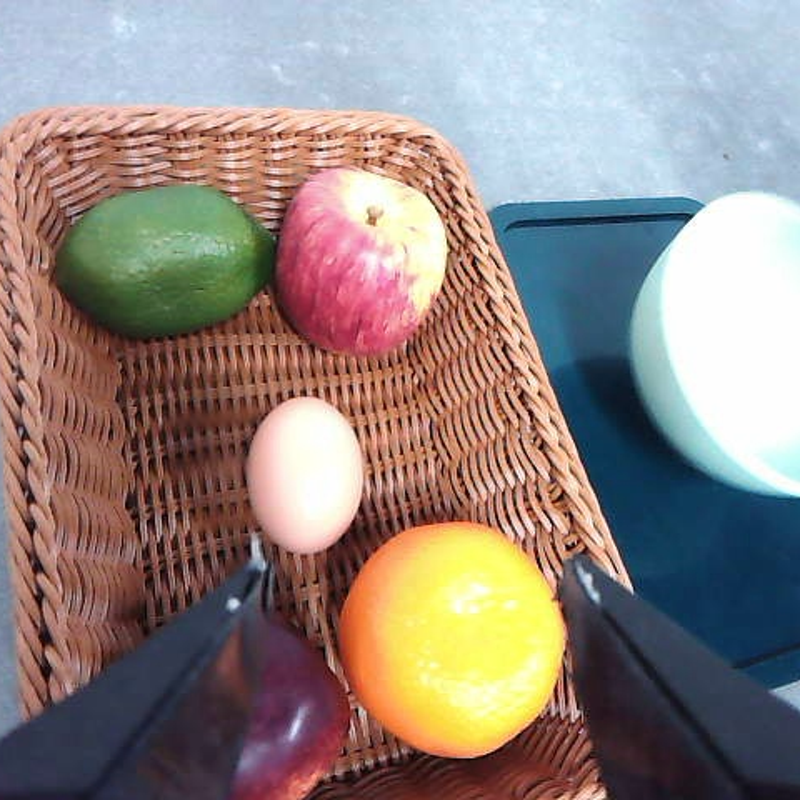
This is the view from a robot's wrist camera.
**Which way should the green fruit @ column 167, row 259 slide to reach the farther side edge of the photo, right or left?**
right

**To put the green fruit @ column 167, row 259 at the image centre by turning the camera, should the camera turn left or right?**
left

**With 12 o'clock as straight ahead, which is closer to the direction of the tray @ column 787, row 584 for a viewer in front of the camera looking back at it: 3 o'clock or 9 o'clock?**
9 o'clock

